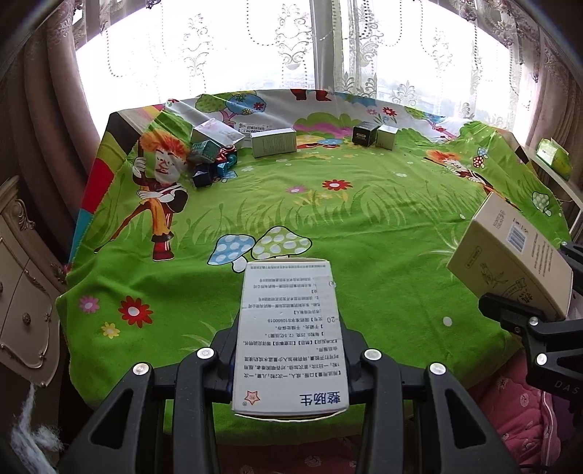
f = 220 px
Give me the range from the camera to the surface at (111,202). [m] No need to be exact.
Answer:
0.22 m
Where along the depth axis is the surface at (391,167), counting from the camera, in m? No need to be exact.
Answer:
0.34 m
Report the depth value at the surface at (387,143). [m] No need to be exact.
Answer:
0.41 m
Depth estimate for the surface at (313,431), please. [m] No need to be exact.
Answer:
0.11 m
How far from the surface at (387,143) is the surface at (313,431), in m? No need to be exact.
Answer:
0.50 m
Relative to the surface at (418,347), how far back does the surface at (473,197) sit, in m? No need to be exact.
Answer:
0.14 m
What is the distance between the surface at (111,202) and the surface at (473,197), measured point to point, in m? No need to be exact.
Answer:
0.55 m
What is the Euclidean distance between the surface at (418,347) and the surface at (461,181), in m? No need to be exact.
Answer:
0.36 m
